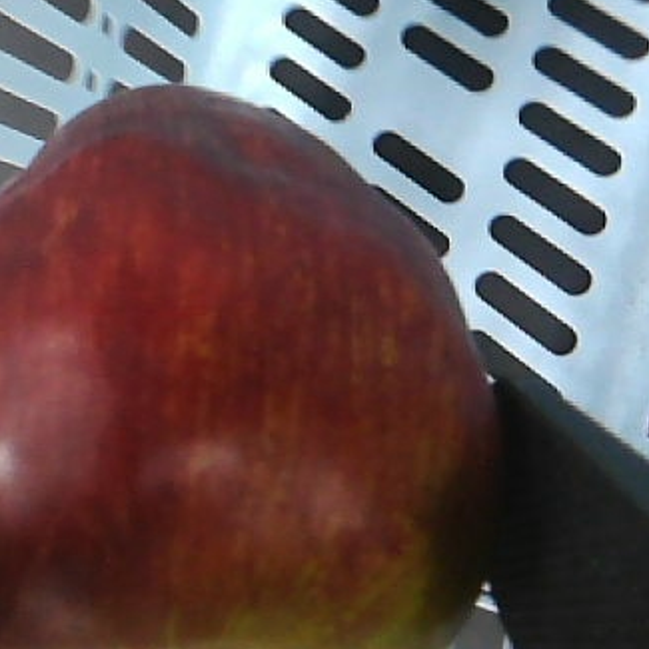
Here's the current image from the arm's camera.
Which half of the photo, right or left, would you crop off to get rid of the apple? left
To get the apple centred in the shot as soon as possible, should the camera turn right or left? left
